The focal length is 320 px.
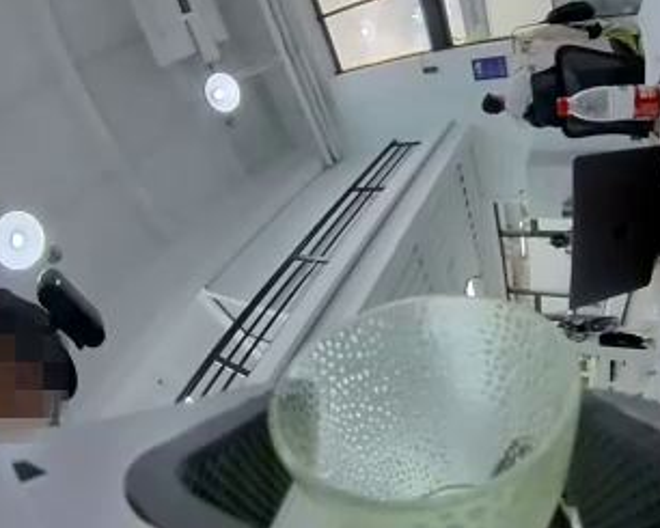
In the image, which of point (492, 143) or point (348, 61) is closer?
point (492, 143)

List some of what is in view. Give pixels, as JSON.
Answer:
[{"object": "cup", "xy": [425, 457]}]

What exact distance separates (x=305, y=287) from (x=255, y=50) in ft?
12.101

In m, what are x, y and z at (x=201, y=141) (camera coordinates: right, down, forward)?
(-1.912, -1.704, 4.608)

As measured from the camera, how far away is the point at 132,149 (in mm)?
3968

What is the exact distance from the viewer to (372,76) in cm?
418.5

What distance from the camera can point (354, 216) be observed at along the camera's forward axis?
373.7 cm

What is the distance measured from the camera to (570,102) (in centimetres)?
42.4

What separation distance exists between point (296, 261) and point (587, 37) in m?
3.666

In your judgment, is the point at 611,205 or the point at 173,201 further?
the point at 173,201

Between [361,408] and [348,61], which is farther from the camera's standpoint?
[348,61]

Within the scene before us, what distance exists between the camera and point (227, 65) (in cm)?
435.6

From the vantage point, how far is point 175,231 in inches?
182.31

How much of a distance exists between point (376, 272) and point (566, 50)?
6.503ft

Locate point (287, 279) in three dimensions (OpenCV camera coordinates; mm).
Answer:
(-441, 159, 3532)

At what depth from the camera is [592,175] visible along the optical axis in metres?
0.384

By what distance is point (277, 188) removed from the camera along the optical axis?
510.9 cm

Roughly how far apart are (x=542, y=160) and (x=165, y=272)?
5187 millimetres
